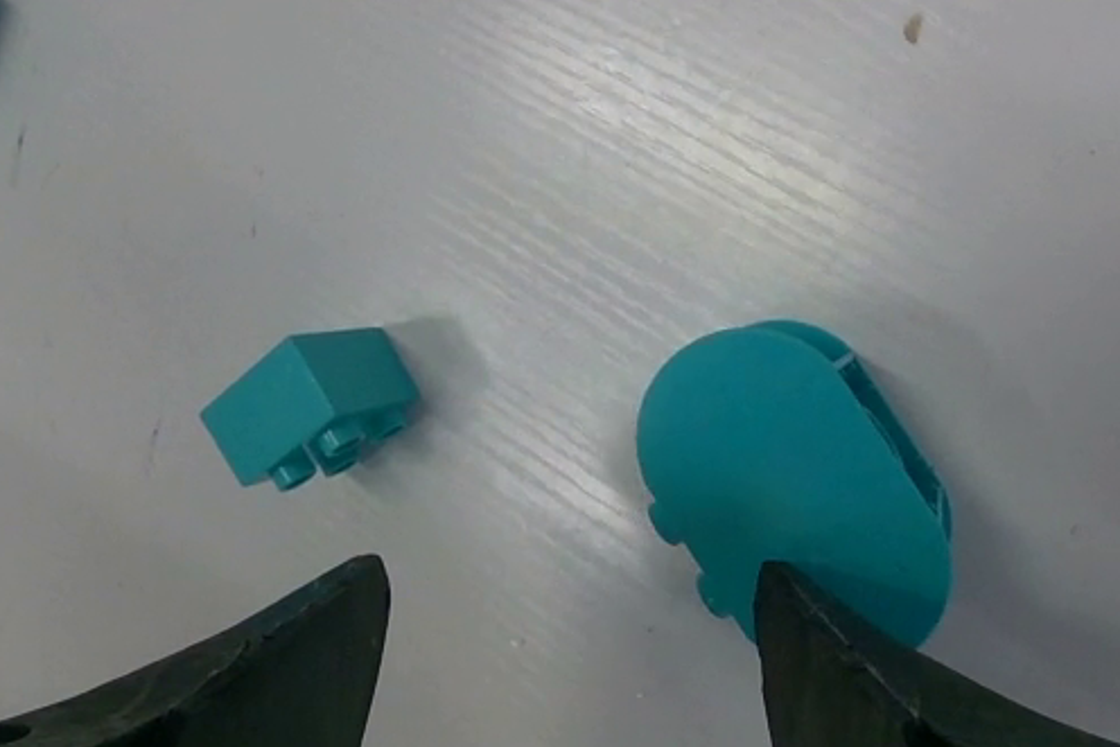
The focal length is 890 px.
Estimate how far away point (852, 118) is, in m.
0.16
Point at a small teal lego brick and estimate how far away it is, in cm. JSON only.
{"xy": [328, 393], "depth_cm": 17.8}
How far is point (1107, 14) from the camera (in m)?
0.14
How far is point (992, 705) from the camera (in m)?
0.09
